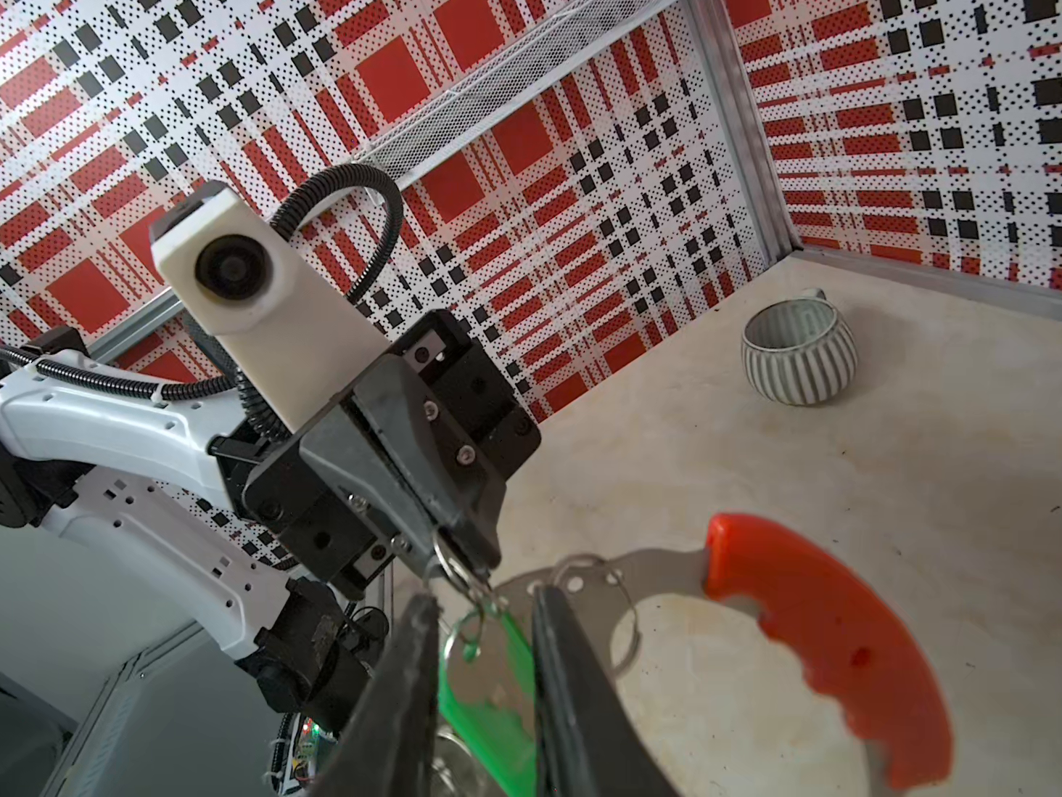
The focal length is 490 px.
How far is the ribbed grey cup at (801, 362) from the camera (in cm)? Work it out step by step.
Physical size ≈ 11.0 cm
Endpoints: (780, 301), (817, 405)
Size in pixels = √((817 - 780)² + (405 - 301)²) = 110 px
Distance = focal length · physical size / size in pixels = 490 · 11.0 / 110 = 49.0 cm
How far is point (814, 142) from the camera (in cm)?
63.8
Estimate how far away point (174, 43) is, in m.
0.568
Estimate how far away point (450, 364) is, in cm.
20.1
